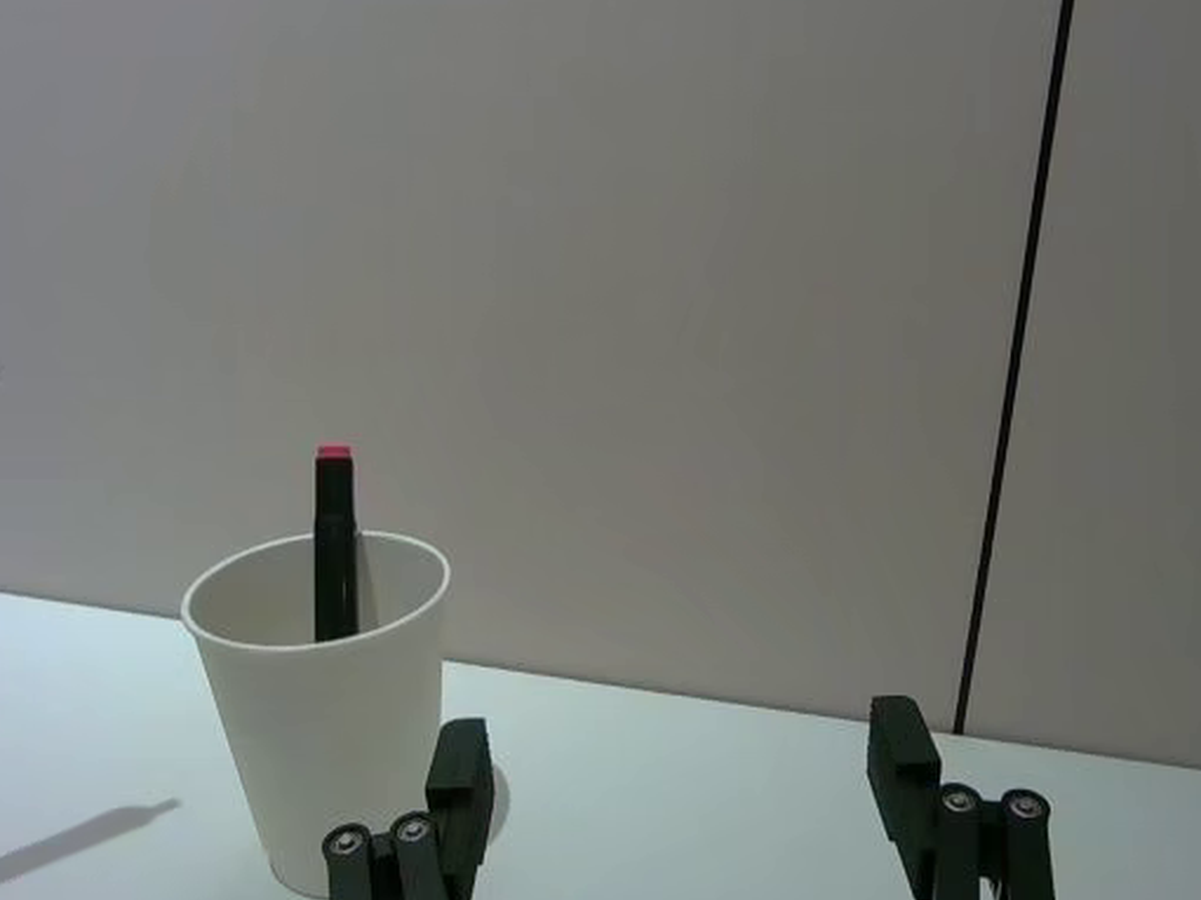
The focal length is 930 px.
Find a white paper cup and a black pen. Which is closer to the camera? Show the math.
White paper cup: at (330, 722), depth ~ 29.7 cm
Black pen: at (337, 586), depth ~ 34.9 cm
Compare the depths: 29.7 < 34.9
Closer to the camera: white paper cup
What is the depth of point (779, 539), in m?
0.43
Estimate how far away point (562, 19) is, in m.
0.37
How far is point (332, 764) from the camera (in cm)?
30.5
